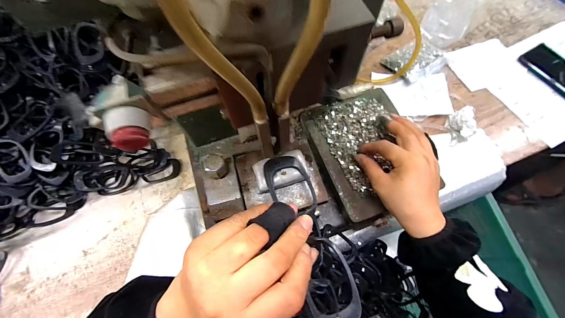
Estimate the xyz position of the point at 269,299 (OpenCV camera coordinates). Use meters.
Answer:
(-0.008, 0.088, 0.155)

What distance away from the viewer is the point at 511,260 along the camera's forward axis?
40.41 inches

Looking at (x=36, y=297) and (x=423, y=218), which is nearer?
(x=423, y=218)

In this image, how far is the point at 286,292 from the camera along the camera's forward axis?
0.155 m

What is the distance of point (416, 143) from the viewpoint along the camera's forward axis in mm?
333

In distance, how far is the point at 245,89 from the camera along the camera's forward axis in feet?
0.429

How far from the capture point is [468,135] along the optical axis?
49.5cm

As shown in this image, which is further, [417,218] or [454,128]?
[454,128]

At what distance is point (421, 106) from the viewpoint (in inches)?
21.36

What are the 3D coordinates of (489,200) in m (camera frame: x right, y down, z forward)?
(0.955, 0.193, 1.141)

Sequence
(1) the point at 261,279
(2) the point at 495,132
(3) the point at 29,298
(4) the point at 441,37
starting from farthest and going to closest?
1. (4) the point at 441,37
2. (2) the point at 495,132
3. (3) the point at 29,298
4. (1) the point at 261,279

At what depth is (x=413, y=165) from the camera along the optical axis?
30.3cm

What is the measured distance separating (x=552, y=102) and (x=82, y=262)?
3.900 ft

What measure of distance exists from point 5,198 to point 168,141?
0.262m

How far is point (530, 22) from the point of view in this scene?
792 millimetres

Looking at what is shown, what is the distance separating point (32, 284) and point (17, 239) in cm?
8.6

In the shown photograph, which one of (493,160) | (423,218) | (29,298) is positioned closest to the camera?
(423,218)

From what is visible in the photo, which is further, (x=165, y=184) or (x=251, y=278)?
(x=165, y=184)

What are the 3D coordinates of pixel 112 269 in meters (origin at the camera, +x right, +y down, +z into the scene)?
(-0.279, 0.182, 0.406)

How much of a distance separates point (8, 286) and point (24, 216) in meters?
0.112

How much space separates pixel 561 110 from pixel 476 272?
0.750m

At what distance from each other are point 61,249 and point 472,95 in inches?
36.22

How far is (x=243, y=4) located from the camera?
4.01 inches
